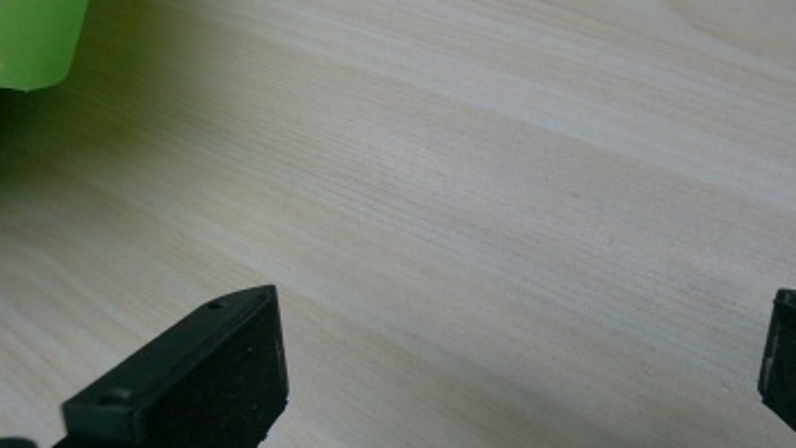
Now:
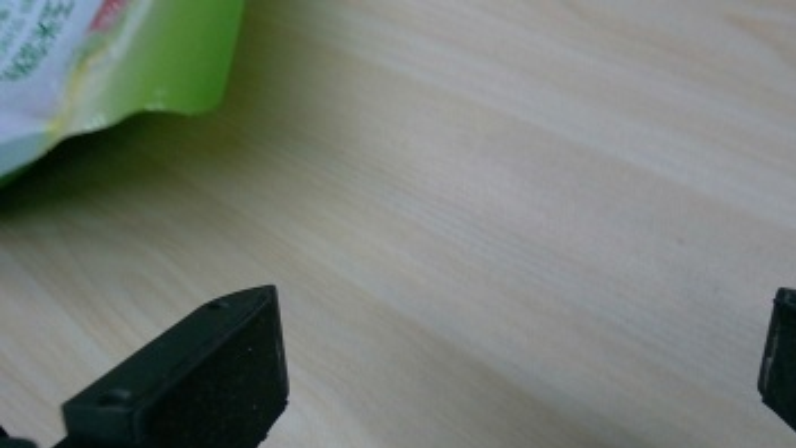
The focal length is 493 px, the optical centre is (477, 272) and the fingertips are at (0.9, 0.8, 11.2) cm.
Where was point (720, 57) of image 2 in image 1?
[612, 11]
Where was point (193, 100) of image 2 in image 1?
[35, 74]
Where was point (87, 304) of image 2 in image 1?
out of view
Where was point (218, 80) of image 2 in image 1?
[65, 52]
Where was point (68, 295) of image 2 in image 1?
out of view
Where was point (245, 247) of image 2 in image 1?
[138, 241]
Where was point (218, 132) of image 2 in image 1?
[95, 118]
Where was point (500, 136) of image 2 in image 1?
[403, 107]
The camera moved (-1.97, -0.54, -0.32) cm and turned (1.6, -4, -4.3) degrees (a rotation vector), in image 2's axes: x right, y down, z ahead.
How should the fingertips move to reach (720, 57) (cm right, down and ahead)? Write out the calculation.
Same point in image 1: (612, 11)
Lens distortion: small
With the camera's turn undone = (612, 11) rotated by (-1.6, 4, 4.3) degrees = (667, 35)
Disparity in x = 667 - 720 = -53 px
Pixels from centre = 667 - 477 = 190 px
Depth = (focal length * move right - pixels from centre * move ahead) / disparity = (493 * (-1.97) - 190 * (-0.32)) / (-53) = (-971.21 - (-60.8)) / (-53) = -910.41 / (-53) = 17.2 cm
Right of the camera ~ 8.6 cm
Down from the camera ~ -7.6 cm
Offset = (right, down, depth) - fingertips = (8.6, -7.6, 17.2) - (0.9, 0.8, 11.2) = (7.7, -8.4, 6.0) cm
Between the fingers? no
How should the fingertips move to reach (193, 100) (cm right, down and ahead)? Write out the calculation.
Same point in image 1: (35, 74)
Lens distortion: small
With the camera's turn undone = (35, 74) rotated by (-1.6, 4, 4.3) degrees = (112, 71)
Disparity in x = 112 - 193 = -81 px
Pixels from centre = 112 - 477 = -365 px
Depth = (focal length * move right - pixels from centre * move ahead) / disparity = (493 * (-1.97) - (-365) * (-0.32)) / (-81) = (-971.21 - 116.8) / (-81) = -1088.01 / (-81) = 13.4 cm
Right of the camera ~ -7.8 cm
Down from the camera ~ -4.8 cm
Offset = (right, down, depth) - fingertips = (-7.8, -4.8, 13.4) - (0.9, 0.8, 11.2) = (-8.7, -5.6, 2.2) cm
Between the fingers? no
